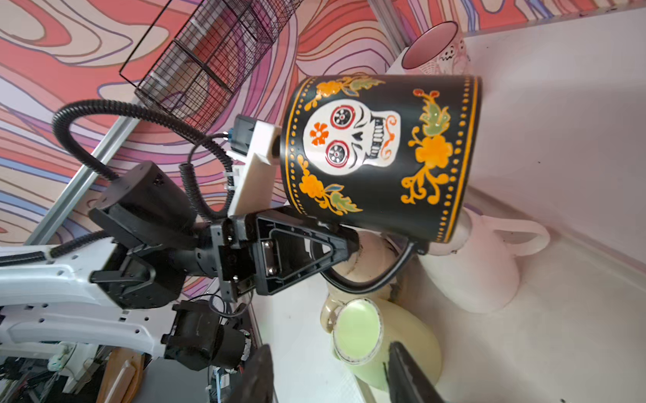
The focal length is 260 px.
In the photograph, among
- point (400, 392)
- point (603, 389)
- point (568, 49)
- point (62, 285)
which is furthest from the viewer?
point (568, 49)

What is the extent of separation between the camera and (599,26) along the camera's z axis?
14.15 inches

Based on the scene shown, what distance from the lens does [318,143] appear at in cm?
14.6

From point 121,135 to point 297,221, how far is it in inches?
21.34

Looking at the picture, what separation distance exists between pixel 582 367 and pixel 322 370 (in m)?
0.284

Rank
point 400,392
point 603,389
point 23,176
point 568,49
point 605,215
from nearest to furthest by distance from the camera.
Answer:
point 400,392
point 603,389
point 605,215
point 568,49
point 23,176

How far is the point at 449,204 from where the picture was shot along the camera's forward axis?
12.5 cm

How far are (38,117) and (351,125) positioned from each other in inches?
26.64

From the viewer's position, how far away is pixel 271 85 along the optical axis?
661 millimetres

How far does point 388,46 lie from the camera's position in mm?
749

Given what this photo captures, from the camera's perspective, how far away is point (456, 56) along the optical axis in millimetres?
372

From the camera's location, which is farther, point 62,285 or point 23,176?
point 23,176

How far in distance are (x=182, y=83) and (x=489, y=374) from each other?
0.684 meters

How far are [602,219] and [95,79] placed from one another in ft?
2.635

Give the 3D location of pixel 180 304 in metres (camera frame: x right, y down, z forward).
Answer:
(-0.232, 0.159, 0.420)

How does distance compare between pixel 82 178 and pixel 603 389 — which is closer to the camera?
pixel 603 389

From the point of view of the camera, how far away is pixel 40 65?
482 mm

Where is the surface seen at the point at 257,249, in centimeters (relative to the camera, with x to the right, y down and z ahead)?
(-5.4, 3.8, 21.5)

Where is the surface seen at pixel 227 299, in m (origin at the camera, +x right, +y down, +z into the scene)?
(-0.077, 0.075, 0.207)

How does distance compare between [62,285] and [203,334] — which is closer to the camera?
[62,285]

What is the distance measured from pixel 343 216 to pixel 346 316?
0.469 feet

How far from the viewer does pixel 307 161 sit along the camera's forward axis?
15.0cm

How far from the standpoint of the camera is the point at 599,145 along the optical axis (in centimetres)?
28.1
